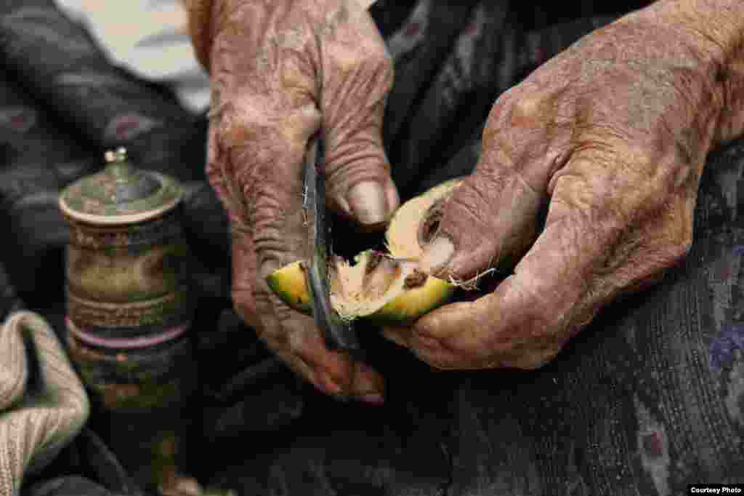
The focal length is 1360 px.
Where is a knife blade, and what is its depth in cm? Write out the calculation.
Pixel: (320, 257)
Endpoints: (314, 141), (336, 349)
Apparent span = √((336 − 314)² + (349 − 141)²) = 209 px
Physical span ≈ 6.6 cm
Distance = focal length × physical span / apparent span = 1360 × 6.6 / 209 = 42.9 cm
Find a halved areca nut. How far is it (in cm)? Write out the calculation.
Pixel: (379, 272)
Endpoints: (295, 309), (458, 182)
Apparent span = √((458 − 295)² + (309 − 182)²) = 207 px
Physical span ≈ 6.7 cm
Distance = focal length × physical span / apparent span = 1360 × 6.7 / 207 = 44.0 cm
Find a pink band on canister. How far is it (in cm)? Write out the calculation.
Pixel: (126, 340)
Endpoints: (67, 329), (185, 332)
Apparent span = √((185 − 67)² + (332 − 329)²) = 118 px
Physical span ≈ 4.8 cm
Distance = focal length × physical span / apparent span = 1360 × 4.8 / 118 = 55.3 cm
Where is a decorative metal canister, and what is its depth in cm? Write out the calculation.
Pixel: (130, 310)
Endpoints: (115, 152), (148, 486)
Apparent span = √((148 − 115)² + (486 − 152)²) = 336 px
Physical span ≈ 13.8 cm
Distance = focal length × physical span / apparent span = 1360 × 13.8 / 336 = 55.9 cm
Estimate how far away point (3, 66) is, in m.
0.703
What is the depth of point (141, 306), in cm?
55.3
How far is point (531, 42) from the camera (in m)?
0.562
